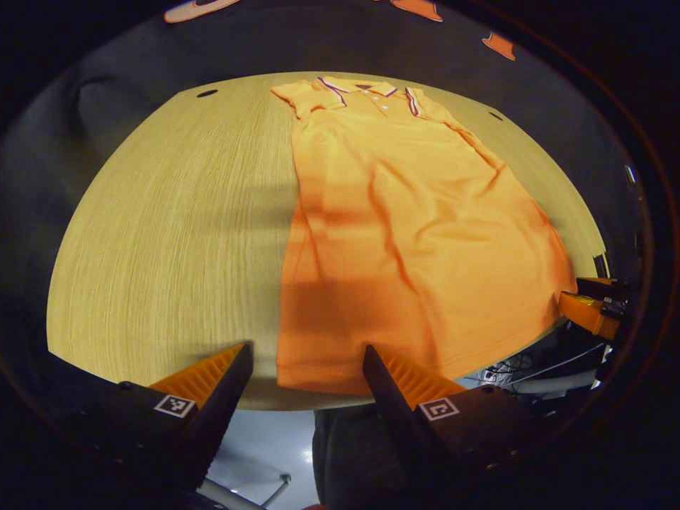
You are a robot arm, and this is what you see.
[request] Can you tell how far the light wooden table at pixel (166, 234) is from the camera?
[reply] 0.163m.
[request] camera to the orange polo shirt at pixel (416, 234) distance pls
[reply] 0.183m.
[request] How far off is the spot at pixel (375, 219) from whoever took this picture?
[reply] 0.187m.
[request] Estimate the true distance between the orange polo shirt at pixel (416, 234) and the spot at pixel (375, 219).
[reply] 0.038m.
